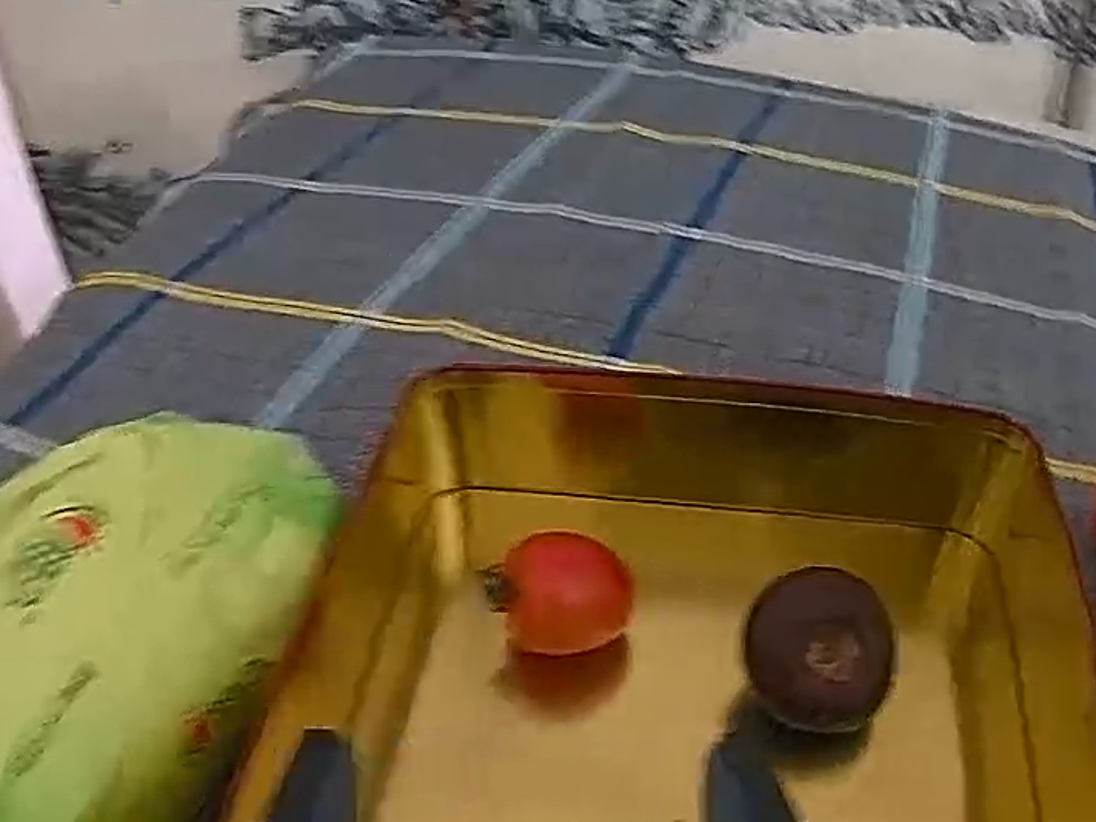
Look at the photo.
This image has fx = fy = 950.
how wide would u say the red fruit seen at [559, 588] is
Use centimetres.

3 cm

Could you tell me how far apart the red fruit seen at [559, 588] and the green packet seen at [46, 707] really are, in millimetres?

124 mm

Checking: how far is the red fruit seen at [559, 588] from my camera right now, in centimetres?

23 cm

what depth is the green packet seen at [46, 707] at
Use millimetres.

179 mm

